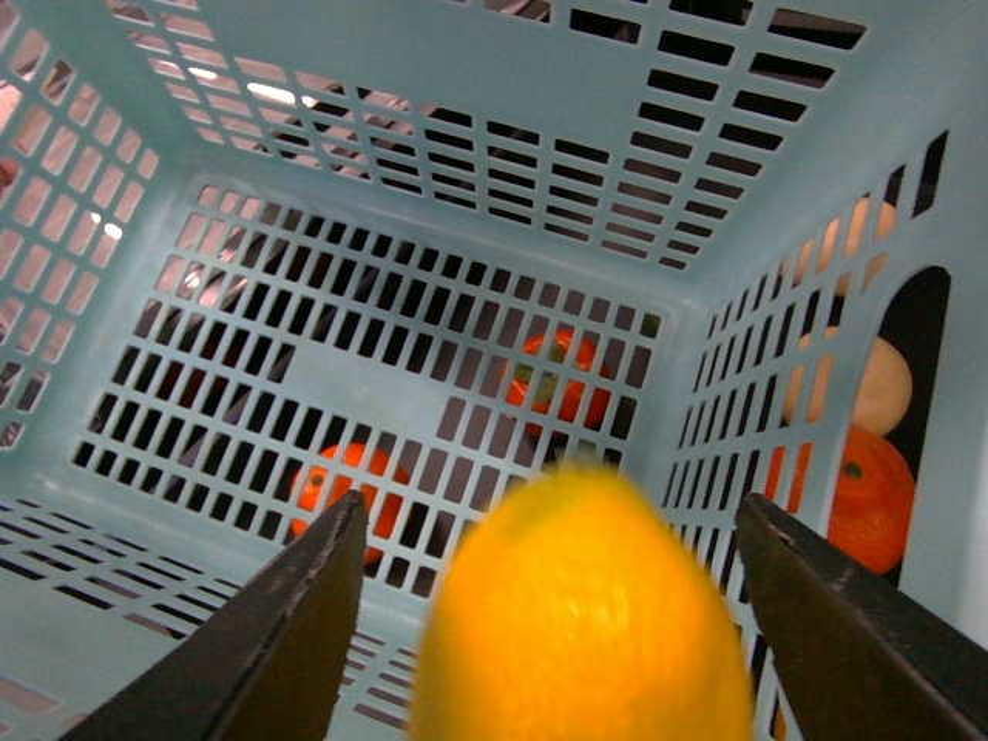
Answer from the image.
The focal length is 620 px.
- How far apart are the jaw tips and the lemon at pixel x=579, y=610, in centimetres?
- 1.6 cm.
- Does aligning the hand with the pale green basket at pixel x=386, y=232 involve moving right?
- No.
- From the tips of the fingers, how far forward along the approach axis is the pale green basket at pixel x=386, y=232, in centimetres?
- 27.6 cm.
